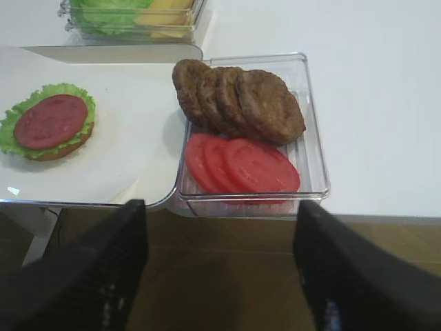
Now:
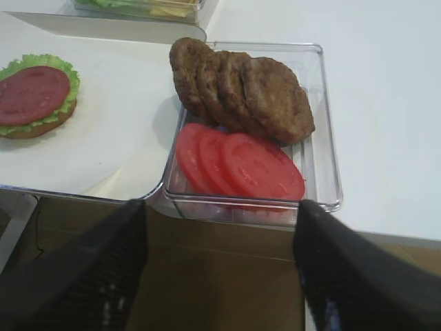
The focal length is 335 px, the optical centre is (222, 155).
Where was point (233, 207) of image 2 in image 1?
[238, 202]
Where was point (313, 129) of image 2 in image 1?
[304, 129]
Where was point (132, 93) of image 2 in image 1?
[141, 111]
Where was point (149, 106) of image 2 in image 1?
[157, 121]
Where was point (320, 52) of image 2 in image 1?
[305, 60]
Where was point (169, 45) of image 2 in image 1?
[170, 64]
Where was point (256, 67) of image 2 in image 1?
[248, 80]
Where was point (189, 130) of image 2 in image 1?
[195, 140]
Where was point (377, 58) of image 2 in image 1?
[359, 59]
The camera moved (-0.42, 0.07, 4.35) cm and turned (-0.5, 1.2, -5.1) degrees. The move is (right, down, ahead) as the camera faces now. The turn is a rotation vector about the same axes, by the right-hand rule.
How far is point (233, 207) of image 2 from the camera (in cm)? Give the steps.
Same point in image 1: (238, 202)
Lens distortion: small
Corrected for the turn = (238, 202) rotated by (0.5, -1.2, 5.1) degrees = (227, 200)
Parallax in y = 200 - 207 = -7 px, too small to triangulate
Depth ≈ 25.4 cm
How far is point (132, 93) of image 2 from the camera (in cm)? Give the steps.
Same point in image 1: (141, 111)
Lens distortion: small
Corrected for the turn = (141, 111) rotated by (0.5, -1.2, 5.1) degrees = (138, 100)
Parallax in y = 100 - 93 = 7 px, too small to triangulate
Depth ≈ 38.3 cm
